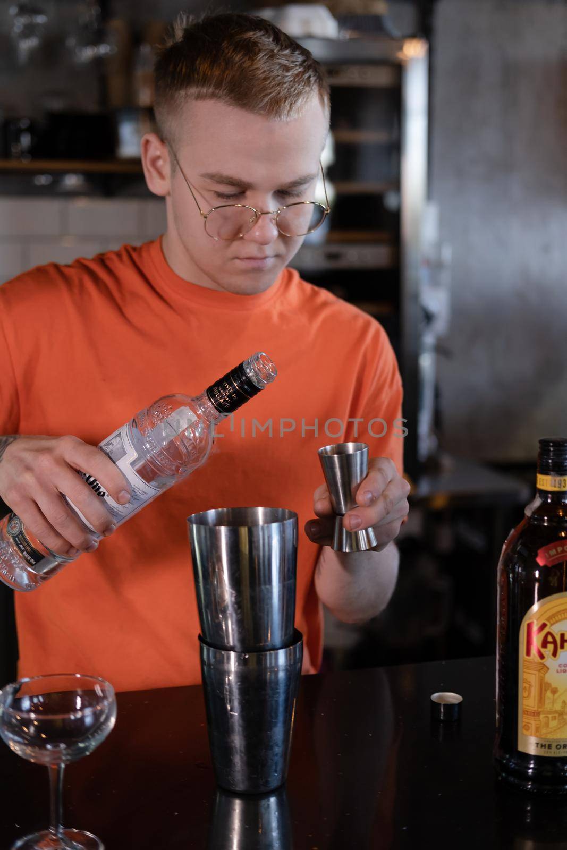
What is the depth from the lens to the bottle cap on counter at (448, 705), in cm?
98.4
